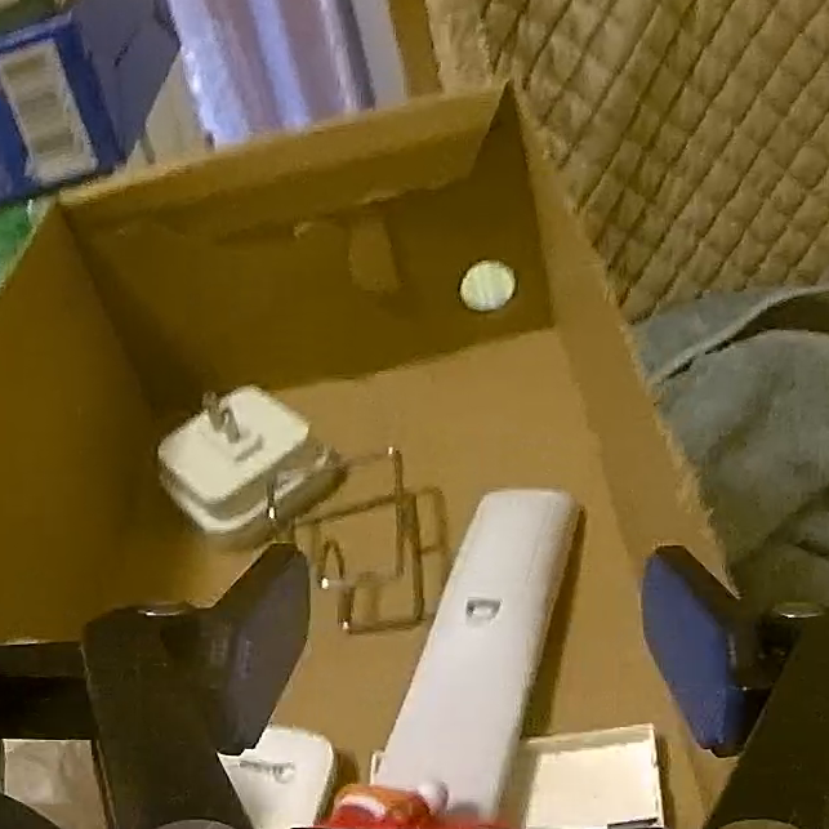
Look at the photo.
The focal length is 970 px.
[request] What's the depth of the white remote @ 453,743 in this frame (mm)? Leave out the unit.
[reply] 274
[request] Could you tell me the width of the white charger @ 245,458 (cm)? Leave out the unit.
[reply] 6.3
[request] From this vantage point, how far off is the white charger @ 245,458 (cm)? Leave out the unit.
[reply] 38.8
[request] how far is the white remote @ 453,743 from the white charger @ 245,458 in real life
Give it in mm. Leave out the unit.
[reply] 161
